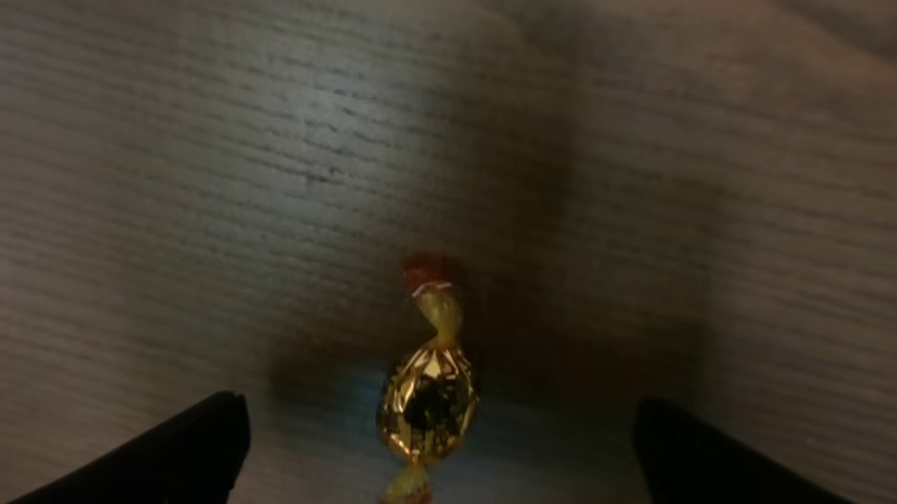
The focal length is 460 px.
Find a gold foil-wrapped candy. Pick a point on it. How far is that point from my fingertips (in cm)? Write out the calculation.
Where the fingertips would meet: pixel (447, 397), depth ≈ 9.9 cm
Gold foil-wrapped candy: pixel (430, 398), depth ≈ 9.4 cm
Ahead = object depth - fingertip depth = 9.4 - 9.9 = -0.5 cm
Right of the fingertips ≈ -0.3 cm
Down from the fingertips ≈ -0.1 cm
Straight-line distance = sqrt(ahead^2 + right^2 + down^2) = sqrt((-0.5)^2 + (-0.3)^2 + (-0.1)^2) = 0.6 cm
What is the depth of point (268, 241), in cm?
9.9
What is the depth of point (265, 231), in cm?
9.8
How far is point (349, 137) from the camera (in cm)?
9.3
